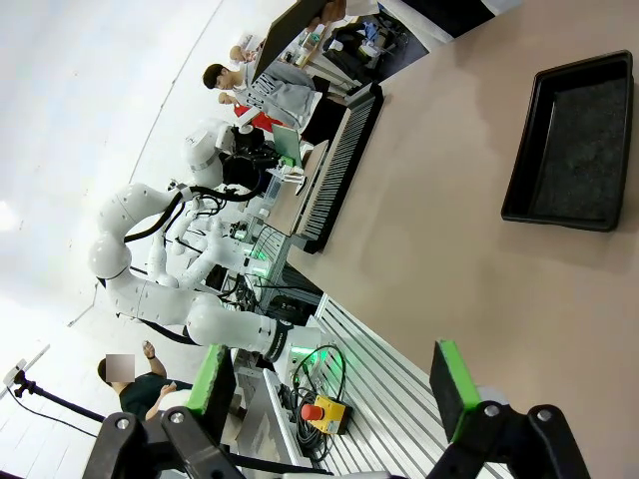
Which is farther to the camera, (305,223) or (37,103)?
(37,103)

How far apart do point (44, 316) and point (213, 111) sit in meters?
3.66

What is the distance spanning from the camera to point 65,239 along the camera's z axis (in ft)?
14.27

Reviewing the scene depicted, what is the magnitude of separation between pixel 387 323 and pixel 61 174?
5375 millimetres

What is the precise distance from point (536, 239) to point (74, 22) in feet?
19.77

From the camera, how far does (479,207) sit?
42.3cm

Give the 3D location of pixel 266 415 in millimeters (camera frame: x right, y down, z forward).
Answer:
(-184, 561, 1103)

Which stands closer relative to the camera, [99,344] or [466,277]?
[466,277]

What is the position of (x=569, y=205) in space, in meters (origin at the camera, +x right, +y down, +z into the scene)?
(0.231, -0.040, 0.277)

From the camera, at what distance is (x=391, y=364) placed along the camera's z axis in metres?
0.73

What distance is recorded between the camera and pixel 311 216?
1.03 m

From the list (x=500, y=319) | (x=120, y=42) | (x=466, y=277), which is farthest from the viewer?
(x=120, y=42)

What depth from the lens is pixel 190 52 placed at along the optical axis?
434.3 cm

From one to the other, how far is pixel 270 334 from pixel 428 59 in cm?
84.0

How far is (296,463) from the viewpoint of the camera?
0.82 meters

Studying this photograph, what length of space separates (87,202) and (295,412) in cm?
484.7

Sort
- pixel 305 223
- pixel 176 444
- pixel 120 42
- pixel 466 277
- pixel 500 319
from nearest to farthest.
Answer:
pixel 176 444
pixel 500 319
pixel 466 277
pixel 305 223
pixel 120 42

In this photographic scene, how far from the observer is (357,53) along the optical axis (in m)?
3.72

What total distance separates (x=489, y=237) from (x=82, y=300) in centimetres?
575.4

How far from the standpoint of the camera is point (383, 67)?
368.4cm

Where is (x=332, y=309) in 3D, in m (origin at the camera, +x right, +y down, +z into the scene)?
(0.036, 0.191, 1.091)

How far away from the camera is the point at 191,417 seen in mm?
97

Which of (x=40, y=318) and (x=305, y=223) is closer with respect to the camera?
(x=305, y=223)
